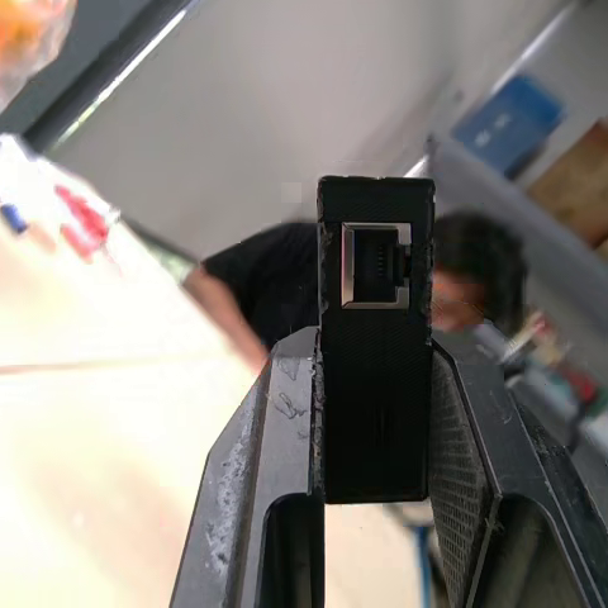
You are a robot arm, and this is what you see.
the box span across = 0.019 m
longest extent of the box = 0.058 m
